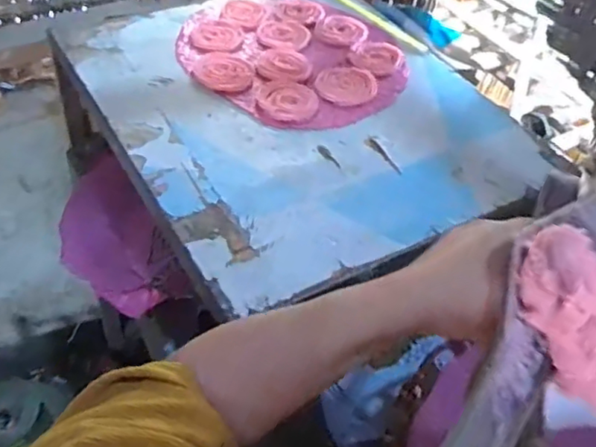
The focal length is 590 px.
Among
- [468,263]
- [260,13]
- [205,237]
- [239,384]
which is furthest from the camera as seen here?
[260,13]

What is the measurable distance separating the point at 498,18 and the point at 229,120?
80.3 cm

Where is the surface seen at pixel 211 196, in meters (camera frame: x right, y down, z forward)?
(-0.103, -0.032, 0.690)

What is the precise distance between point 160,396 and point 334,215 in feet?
1.203

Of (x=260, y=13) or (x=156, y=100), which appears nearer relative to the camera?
(x=156, y=100)

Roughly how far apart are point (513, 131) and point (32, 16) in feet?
2.919

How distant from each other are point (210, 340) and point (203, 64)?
55.5 centimetres

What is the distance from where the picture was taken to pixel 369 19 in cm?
102.7

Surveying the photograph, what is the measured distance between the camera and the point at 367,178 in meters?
0.737

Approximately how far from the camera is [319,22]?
38.27 inches

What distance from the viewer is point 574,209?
13.11 inches

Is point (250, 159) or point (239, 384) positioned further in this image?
point (250, 159)

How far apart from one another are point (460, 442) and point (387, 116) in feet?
2.008

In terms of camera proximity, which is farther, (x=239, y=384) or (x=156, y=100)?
(x=156, y=100)

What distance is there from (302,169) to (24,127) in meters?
0.667

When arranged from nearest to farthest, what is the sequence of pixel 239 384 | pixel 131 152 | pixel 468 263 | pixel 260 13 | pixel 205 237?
pixel 468 263 < pixel 239 384 < pixel 205 237 < pixel 131 152 < pixel 260 13

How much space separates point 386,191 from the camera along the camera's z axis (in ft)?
2.364

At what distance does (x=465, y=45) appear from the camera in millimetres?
1208

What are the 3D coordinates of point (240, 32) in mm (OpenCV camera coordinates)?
(-92, -305, 934)

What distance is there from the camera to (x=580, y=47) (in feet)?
3.196

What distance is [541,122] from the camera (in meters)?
1.088

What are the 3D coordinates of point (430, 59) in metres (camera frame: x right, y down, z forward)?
(0.208, -0.259, 0.944)

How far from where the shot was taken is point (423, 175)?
756 millimetres
